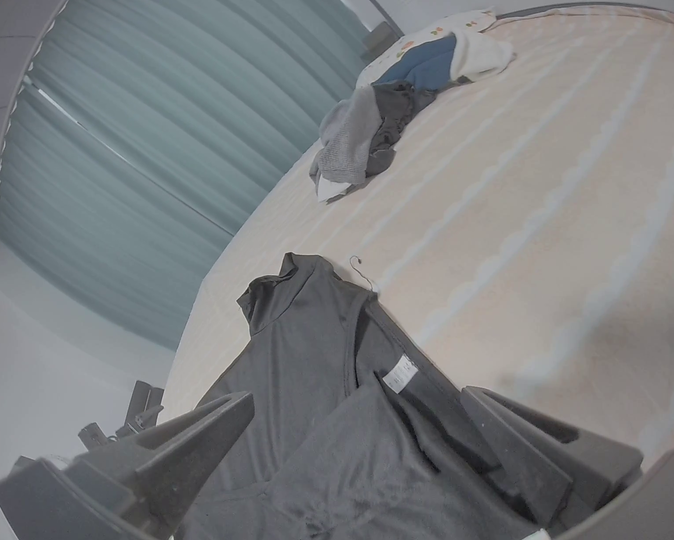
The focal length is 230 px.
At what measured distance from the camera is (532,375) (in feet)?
0.31

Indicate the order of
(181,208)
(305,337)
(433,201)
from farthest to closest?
(181,208)
(305,337)
(433,201)

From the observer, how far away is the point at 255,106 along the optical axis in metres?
1.26

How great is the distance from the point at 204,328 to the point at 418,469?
81.7 centimetres

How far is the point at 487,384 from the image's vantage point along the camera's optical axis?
112 millimetres

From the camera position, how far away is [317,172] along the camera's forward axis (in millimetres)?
504

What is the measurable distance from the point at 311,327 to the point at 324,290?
0.05 m

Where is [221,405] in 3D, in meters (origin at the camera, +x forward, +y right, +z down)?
(0.073, -0.045, 0.050)

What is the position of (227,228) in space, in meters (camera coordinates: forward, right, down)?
(1.669, -0.845, -0.320)

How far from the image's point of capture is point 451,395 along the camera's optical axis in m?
0.12

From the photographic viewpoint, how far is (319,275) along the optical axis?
298mm

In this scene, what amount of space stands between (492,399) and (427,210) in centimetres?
20.9

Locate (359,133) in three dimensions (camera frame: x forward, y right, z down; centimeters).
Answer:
(35.0, 3.5, -23.0)

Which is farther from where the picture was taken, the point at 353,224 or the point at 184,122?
the point at 184,122

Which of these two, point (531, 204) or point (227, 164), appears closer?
point (531, 204)

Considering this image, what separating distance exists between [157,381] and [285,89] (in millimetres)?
2823

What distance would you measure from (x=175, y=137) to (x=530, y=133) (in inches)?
72.26

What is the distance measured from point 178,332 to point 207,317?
193.8 centimetres

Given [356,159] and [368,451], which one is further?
[356,159]

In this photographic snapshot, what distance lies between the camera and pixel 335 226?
369 millimetres

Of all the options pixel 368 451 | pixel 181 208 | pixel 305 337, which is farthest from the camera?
pixel 181 208

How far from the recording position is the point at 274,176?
60.26 inches

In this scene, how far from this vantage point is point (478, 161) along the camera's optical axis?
215mm
